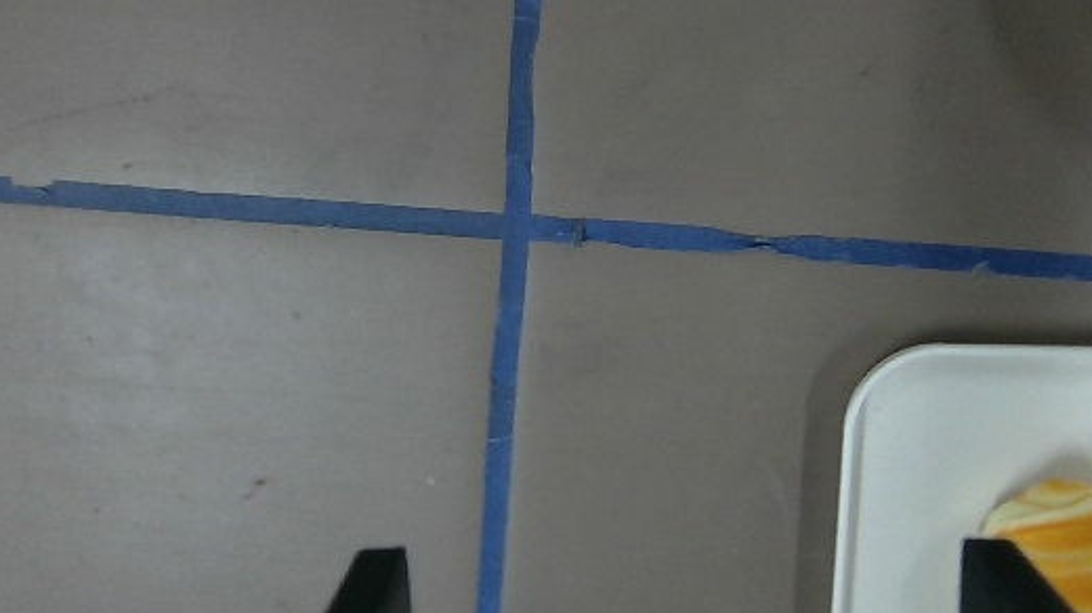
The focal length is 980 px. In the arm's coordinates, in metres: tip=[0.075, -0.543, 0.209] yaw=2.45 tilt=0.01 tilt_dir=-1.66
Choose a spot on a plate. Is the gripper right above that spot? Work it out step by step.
Plate: pixel (954, 427)
Spot straight below the gripper: (643, 313)
Offset right in the picture ≈ 0.118 m
Offset up in the picture ≈ -0.047 m
Picture right, in the arm's axes = (cos(yaw), sin(yaw)) = (cos(2.45), sin(2.45)) = (-0.770, 0.638)
Picture up, in the arm's axes = (-sin(yaw), cos(yaw)) = (-0.638, -0.770)
Move = offset right × picture right + offset up × picture up = 0.118 × (-0.770, 0.638) + (-0.047) × (-0.638, -0.770) = (-0.061, 0.111) m
New position = tip + move = (0.075, -0.543) + (-0.061, 0.111) = (0.014, -0.432) m
Length of the move = √((-0.061)² + 0.111²) = 0.127 m
Lined up (within 0.02 m)? 0.127 ≥ 0.02, so no
